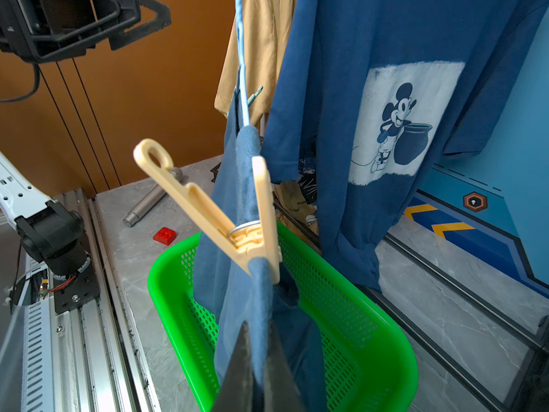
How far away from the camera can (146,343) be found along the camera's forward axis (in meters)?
0.388

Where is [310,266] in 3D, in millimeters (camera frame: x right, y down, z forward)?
(64, 103, 433)

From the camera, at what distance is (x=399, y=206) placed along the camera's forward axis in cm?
53.2

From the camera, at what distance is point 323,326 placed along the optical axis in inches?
16.91

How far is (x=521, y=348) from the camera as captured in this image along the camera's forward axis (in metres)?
0.442

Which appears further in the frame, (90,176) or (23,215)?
(90,176)

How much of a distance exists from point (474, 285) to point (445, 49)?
0.452 m

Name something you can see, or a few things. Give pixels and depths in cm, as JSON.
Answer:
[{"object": "yellow clothespin", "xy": [220, 221], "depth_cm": 9.2}]

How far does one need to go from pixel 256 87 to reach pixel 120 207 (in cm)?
52.7

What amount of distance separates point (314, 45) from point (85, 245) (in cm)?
62.3

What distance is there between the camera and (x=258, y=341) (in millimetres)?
73

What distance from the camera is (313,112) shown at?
13.66 inches

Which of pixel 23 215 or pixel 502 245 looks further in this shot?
pixel 502 245

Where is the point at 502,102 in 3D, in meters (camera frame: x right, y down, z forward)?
(0.388, -0.166, 0.420)

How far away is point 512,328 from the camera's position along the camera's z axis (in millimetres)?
444

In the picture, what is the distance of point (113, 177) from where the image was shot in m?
0.721

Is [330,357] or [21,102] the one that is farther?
[21,102]

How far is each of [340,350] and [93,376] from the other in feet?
1.313
